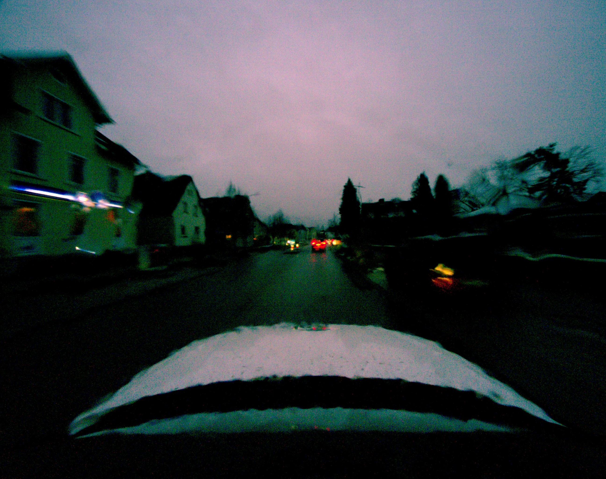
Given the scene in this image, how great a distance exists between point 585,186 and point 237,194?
197 ft

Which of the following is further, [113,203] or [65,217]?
[113,203]

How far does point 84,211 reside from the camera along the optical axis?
1546 cm

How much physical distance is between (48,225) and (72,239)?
2.34 meters

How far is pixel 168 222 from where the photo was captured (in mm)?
24728

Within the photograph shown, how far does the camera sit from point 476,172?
9075 mm

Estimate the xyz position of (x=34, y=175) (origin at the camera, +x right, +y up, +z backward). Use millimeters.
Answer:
(-15315, 3460, -12738)

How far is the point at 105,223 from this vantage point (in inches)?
658

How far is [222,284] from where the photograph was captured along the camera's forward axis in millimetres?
8349

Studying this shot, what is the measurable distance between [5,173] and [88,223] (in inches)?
187

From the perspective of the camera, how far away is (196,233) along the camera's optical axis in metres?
30.3

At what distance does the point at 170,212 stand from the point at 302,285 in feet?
75.7

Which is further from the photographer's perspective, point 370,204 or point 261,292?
point 370,204

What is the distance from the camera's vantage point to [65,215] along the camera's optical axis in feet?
46.0

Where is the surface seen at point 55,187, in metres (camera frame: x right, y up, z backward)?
(-15.07, 3.02, -13.60)

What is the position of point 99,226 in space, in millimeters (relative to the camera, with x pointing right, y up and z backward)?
(-14939, 824, -16297)

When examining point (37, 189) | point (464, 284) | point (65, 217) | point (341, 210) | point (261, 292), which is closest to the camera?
point (464, 284)

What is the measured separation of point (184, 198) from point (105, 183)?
10.6 m

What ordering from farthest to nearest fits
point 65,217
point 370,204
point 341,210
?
point 370,204, point 341,210, point 65,217

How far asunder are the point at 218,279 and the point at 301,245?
23132 millimetres

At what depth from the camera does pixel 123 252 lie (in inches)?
629

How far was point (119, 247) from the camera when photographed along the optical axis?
1819cm

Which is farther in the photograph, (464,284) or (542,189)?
(542,189)
